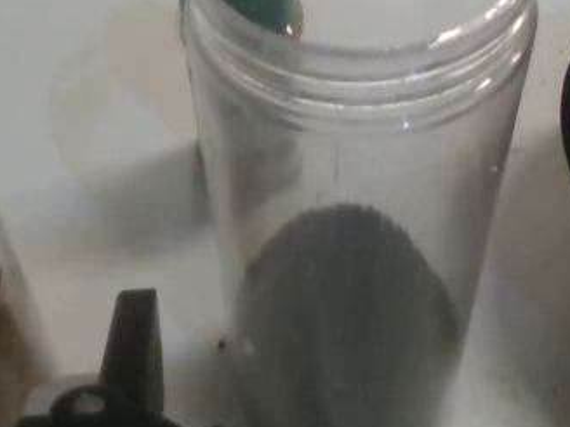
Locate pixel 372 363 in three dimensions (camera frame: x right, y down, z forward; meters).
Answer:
(0.020, 0.035, 0.251)

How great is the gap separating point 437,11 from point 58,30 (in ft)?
0.76

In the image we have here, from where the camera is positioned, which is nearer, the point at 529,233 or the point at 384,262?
the point at 384,262

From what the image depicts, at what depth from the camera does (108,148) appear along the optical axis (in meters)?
0.37

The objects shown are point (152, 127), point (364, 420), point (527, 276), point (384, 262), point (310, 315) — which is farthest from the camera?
point (152, 127)

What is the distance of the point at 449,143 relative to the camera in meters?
0.19

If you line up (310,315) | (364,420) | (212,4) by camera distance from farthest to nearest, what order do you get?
(364,420), (310,315), (212,4)

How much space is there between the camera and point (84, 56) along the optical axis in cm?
39.5

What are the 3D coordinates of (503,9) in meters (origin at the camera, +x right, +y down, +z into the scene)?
(0.035, -0.033, 0.170)

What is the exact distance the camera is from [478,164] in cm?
20.1

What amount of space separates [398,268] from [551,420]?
0.12m

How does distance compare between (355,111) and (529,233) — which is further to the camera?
(529,233)

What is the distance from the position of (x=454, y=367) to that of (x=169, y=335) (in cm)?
8.9

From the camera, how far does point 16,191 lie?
14.22 inches

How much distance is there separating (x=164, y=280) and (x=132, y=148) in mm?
56

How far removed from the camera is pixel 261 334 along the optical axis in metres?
0.26

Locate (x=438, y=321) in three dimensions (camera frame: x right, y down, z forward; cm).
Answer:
(3.5, 2.5, 24.7)

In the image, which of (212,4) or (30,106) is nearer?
(212,4)

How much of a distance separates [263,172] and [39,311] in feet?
0.53

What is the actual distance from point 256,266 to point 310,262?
0.02 metres

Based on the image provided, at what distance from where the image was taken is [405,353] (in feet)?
0.82

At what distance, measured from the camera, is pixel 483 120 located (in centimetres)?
18.7

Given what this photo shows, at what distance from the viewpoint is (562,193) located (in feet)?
1.19
